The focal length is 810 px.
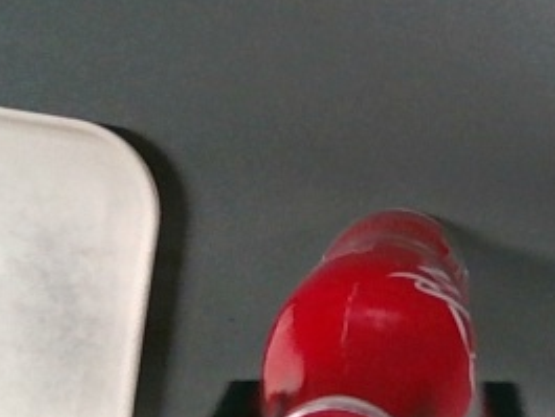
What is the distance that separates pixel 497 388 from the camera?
138mm

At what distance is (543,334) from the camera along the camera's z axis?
11.63 inches

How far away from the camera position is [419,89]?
0.293 meters

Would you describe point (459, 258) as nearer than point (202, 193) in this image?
Yes

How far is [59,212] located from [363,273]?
0.569 ft

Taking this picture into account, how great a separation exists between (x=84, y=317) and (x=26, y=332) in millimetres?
23

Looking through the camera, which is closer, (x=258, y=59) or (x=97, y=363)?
(x=258, y=59)

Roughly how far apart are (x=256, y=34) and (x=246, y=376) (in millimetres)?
129

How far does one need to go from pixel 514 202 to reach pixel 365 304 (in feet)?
0.470

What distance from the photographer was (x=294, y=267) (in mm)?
309

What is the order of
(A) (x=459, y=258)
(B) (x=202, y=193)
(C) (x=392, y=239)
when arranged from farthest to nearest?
(B) (x=202, y=193) > (A) (x=459, y=258) > (C) (x=392, y=239)

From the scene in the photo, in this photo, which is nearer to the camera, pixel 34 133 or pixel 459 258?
pixel 459 258

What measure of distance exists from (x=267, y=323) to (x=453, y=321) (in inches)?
5.81

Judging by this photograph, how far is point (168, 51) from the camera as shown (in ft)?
1.010

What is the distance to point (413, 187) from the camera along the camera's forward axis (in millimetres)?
298

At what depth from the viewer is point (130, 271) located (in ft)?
1.046

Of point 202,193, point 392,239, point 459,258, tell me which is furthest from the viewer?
point 202,193

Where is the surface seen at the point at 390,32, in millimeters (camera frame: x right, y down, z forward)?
(42, -65, 293)

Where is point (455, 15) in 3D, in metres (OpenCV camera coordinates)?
(0.065, -0.071, 0.288)

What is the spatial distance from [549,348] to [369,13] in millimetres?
142

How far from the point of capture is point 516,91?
0.942 ft

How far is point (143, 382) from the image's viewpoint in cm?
32.4

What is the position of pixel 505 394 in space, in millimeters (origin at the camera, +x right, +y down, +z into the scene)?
(40, 32, 138)
